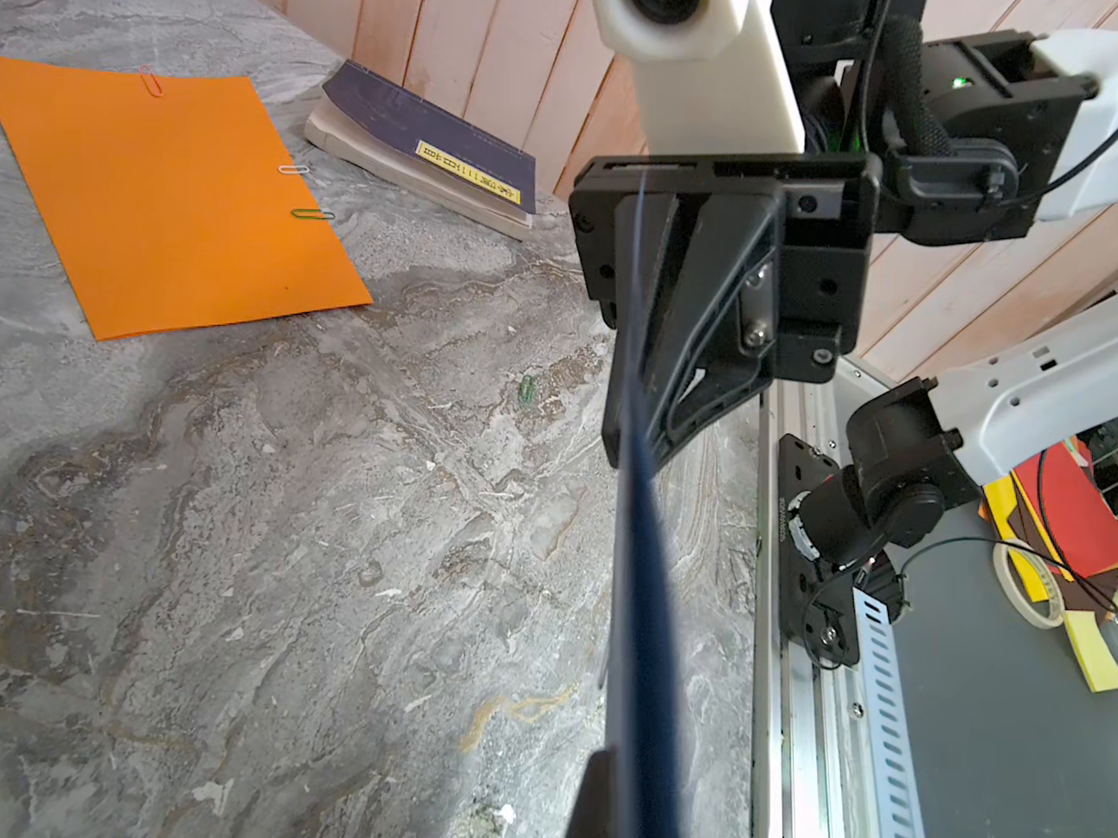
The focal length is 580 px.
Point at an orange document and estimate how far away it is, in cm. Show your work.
Pixel: (147, 156)
Endpoints: (49, 232), (276, 132)
Span in pixels = √((276 - 49)² + (232 - 132)²) = 248 px
Actual span ≈ 16.2 cm
Distance from the camera = focal length · actual span / span in pixels = 580 · 16.2 / 248 = 37.9 cm
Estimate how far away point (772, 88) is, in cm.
15.9
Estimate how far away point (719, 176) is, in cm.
18.6
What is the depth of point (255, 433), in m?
0.313
